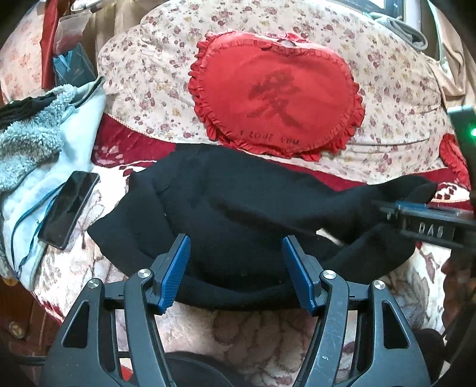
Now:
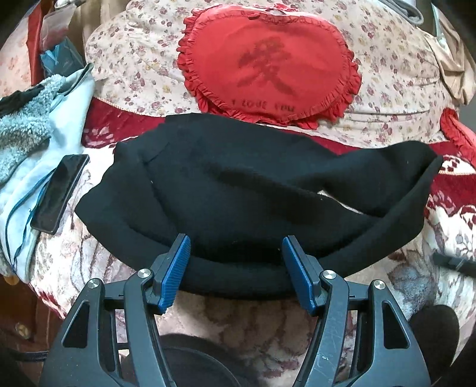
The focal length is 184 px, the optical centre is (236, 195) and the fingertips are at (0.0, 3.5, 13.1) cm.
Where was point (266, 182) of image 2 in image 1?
[268, 221]
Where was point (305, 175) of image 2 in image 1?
[305, 214]
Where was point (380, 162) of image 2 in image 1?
[376, 197]
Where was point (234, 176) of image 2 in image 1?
[239, 214]
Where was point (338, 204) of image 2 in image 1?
[336, 244]
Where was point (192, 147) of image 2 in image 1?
[200, 180]
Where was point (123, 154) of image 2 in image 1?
[137, 184]
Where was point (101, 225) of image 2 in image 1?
[113, 246]
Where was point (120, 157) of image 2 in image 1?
[134, 187]
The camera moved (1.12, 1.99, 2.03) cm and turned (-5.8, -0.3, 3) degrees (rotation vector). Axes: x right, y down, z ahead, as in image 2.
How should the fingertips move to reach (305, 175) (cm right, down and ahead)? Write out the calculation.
Same point in image 1: (305, 214)
Lens distortion: too large to triangulate
Depth by eye ≈ 18.0 cm
Right of the camera ≈ 7.2 cm
Down from the camera ≈ -2.1 cm
From the fingertips = (right, down, depth) − fingertips = (7.2, -2.1, 18.0) − (0.0, 3.5, 13.1) = (7.2, -5.6, 4.9) cm
Between the fingers? no
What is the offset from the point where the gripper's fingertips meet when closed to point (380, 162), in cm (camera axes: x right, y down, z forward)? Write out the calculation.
Same point in image 1: (376, 197)
Lens distortion: too large to triangulate
Depth by eye ≈ 19.3 cm
Right of the camera ≈ 19.9 cm
Down from the camera ≈ -4.5 cm
From the fingertips = (right, down, depth) − fingertips = (19.9, -4.5, 19.3) − (0.0, 3.5, 13.1) = (19.9, -8.0, 6.2) cm
Between the fingers? no
